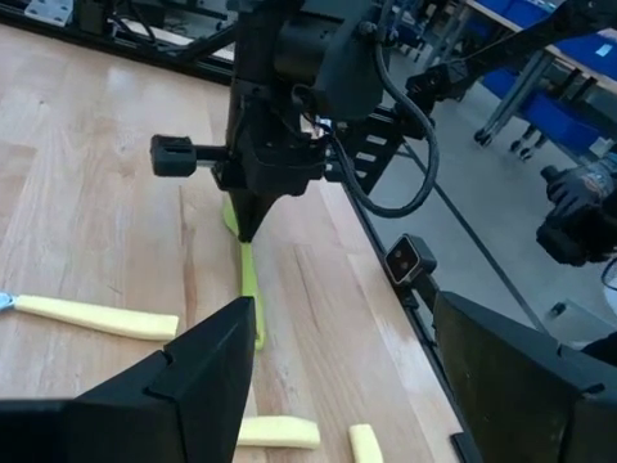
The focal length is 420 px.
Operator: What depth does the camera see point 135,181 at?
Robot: The camera is 42.7 centimeters from point 135,181.
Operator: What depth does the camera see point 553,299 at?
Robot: The camera is 232.4 centimeters from point 553,299.
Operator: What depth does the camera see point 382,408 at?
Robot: The camera is 33.7 centimeters from point 382,408.
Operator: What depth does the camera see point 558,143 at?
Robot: The camera is 342.5 centimeters from point 558,143.
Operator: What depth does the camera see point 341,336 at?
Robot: The camera is 37.8 centimeters from point 341,336.
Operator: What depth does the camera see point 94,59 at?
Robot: The camera is 58.4 centimeters from point 94,59.
